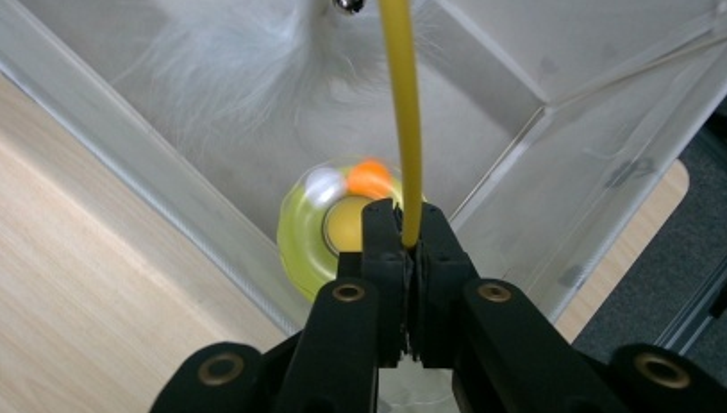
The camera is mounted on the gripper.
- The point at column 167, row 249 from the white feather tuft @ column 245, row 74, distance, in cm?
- Measured point to point, the point at column 167, row 249 and the white feather tuft @ column 245, row 74 are 16.8 centimeters apart.
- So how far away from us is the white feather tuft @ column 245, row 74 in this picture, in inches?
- The white feather tuft @ column 245, row 74 sits 13.6 inches from the camera.
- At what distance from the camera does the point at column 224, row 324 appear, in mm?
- In camera coordinates, the point at column 224, row 324 has a depth of 333 millimeters.
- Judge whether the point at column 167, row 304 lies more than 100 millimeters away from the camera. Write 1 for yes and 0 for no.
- 1
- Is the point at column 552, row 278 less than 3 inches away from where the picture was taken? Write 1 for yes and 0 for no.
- 0
